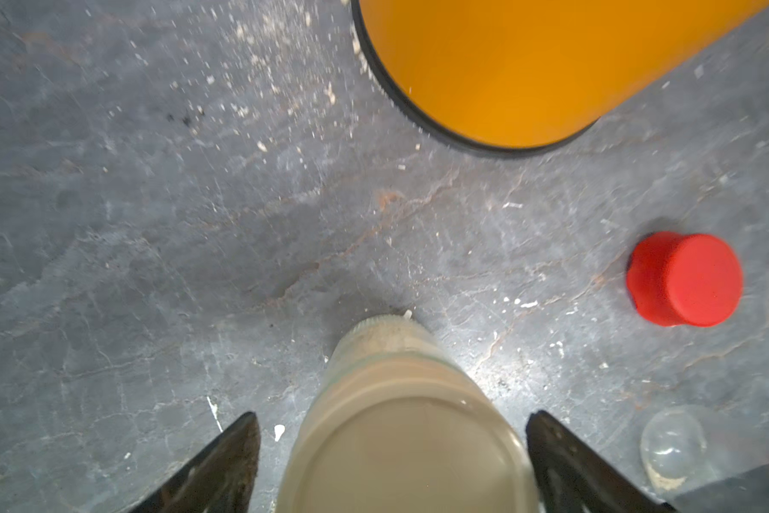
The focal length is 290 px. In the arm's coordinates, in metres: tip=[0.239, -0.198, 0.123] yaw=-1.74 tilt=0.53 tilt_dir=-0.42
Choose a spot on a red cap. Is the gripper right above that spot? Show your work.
Red cap: pixel (685, 281)
Spot straight below the gripper: (393, 421)
Gap right in the image ≈ 0.225 m
Gap up in the image ≈ 0.038 m
Image right, in the arm's axes = (cos(yaw), sin(yaw)) = (cos(-1.74), sin(-1.74)) = (-0.168, -0.986)
Image up, in the arm's axes = (-sin(yaw), cos(yaw)) = (0.986, -0.168)
Move = gap right × image right + gap up × image up = 0.225 × (-0.168, -0.986) + 0.038 × (0.986, -0.168) = (0.000, -0.228) m
Target = tip + move = (0.239, -0.198) + (0.000, -0.228) = (0.239, -0.426) m
Distance to move = √(0.000² + (-0.228)²) = 0.228 m
Lined up (within 0.02 m)? 0.228 ≥ 0.02, so no
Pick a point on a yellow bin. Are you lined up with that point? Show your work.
Yellow bin: pixel (505, 74)
Spot straight below the gripper: (393, 421)
Gap right in the image ≈ 0.064 m
Gap up in the image ≈ 0.140 m
Image right, in the arm's axes = (cos(yaw), sin(yaw)) = (cos(-1.74), sin(-1.74)) = (-0.168, -0.986)
Image up, in the arm's axes = (-sin(yaw), cos(yaw)) = (0.986, -0.168)
Move = gap right × image right + gap up × image up = 0.064 × (-0.168, -0.986) + 0.140 × (0.986, -0.168) = (0.127, -0.087) m
Target = tip + move = (0.239, -0.198) + (0.127, -0.087) = (0.366, -0.285) m
Distance to move = √(0.127² + (-0.087)²) = 0.154 m
Lined up (within 0.02 m)? 0.154 ≥ 0.02, so no
